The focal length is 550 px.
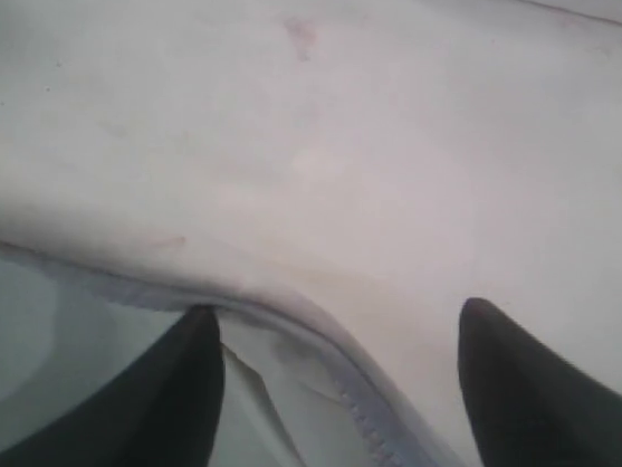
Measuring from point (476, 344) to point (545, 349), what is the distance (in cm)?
1.7

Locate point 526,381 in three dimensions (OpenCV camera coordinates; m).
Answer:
(0.033, 0.023, 0.085)

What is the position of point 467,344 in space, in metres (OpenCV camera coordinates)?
(0.032, 0.023, 0.113)

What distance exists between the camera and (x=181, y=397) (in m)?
0.10

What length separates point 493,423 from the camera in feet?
0.33

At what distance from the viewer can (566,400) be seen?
0.254 ft

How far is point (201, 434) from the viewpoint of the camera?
108 mm

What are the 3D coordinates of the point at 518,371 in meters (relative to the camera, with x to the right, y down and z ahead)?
(0.033, 0.022, 0.088)

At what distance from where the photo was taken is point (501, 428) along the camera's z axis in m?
0.10

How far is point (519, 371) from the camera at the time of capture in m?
0.09

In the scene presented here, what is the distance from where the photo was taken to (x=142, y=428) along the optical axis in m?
0.08

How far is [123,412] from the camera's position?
0.08 m

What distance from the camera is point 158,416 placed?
8.5cm
